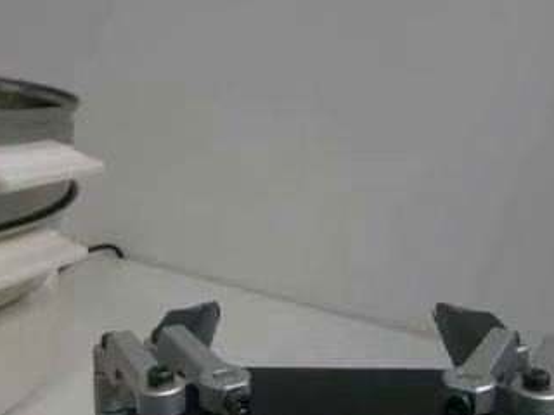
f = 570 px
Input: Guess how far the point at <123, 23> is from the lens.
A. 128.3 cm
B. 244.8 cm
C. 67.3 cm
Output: C. 67.3 cm
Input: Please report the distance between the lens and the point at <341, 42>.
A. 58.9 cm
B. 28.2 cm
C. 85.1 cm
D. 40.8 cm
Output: A. 58.9 cm
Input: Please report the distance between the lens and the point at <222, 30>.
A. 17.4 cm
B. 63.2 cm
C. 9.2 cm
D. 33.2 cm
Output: B. 63.2 cm
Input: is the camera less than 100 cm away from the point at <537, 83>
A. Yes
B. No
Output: A. Yes
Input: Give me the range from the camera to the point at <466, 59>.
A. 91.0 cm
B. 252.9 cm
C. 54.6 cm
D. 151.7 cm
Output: C. 54.6 cm
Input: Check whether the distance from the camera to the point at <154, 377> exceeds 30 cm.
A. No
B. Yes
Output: A. No
